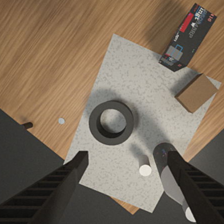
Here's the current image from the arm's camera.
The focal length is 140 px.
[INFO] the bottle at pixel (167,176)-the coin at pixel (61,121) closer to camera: bottle
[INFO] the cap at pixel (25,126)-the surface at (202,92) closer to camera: surface at (202,92)
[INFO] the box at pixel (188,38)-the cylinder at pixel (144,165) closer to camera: box
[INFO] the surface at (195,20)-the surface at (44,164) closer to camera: surface at (195,20)
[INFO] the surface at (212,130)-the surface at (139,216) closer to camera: surface at (212,130)
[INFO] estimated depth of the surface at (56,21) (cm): 38
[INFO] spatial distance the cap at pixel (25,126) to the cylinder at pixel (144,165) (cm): 34
